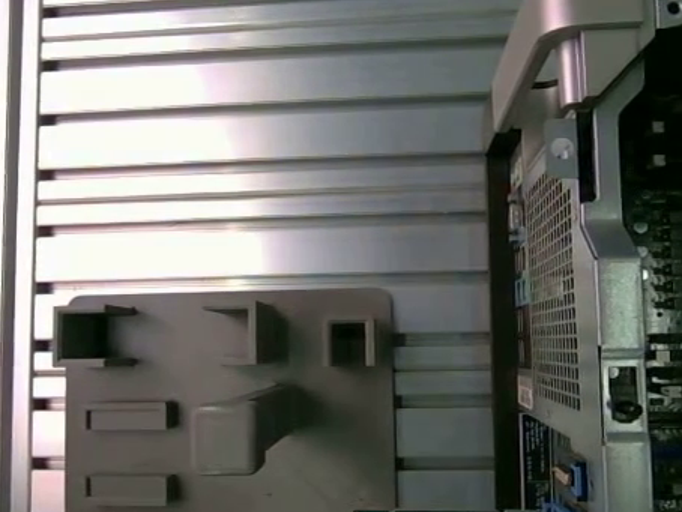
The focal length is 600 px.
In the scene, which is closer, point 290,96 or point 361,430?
point 361,430

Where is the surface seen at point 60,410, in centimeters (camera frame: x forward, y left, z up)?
(40.0, 19.0, -10.5)

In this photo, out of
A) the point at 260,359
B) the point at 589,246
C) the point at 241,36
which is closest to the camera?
the point at 589,246

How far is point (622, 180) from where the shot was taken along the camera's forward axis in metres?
0.36

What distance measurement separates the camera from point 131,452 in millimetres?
383

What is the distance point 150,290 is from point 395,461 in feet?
0.66

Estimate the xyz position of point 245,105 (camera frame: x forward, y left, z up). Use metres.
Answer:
(0.418, 0.065, 0.102)

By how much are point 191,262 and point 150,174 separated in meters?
0.07

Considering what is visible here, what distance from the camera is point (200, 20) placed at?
0.43m

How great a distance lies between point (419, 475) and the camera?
0.37 meters

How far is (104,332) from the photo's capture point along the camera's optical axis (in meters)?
0.40

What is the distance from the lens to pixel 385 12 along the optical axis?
41.6 centimetres

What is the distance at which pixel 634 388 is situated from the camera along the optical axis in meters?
0.20

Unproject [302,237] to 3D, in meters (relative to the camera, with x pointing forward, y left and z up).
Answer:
(0.400, 0.025, 0.012)

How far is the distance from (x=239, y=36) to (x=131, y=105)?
89 mm

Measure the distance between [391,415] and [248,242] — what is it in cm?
14.8

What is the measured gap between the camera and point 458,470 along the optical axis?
0.37m

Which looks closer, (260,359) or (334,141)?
(260,359)

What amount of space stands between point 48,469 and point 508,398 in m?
0.31

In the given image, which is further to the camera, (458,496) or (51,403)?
(51,403)

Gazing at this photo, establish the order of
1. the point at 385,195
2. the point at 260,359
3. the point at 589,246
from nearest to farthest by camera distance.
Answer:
1. the point at 589,246
2. the point at 260,359
3. the point at 385,195

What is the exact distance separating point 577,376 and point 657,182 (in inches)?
7.21

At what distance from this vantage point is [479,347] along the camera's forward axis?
377 millimetres
